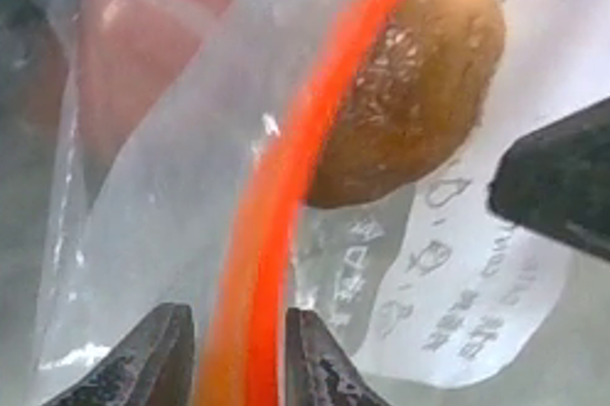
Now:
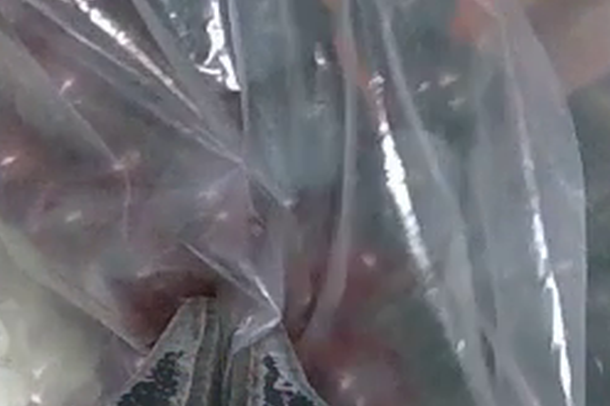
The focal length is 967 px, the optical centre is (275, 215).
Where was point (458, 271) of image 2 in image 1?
out of view
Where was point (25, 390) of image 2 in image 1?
out of view
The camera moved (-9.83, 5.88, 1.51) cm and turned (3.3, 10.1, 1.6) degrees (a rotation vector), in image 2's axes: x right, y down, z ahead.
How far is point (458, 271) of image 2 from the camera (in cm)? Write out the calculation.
In image 1: out of view, so can't triangulate
Depth: about 16.1 cm
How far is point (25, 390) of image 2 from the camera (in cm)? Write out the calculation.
In image 1: out of view, so can't triangulate
Depth: about 18.4 cm
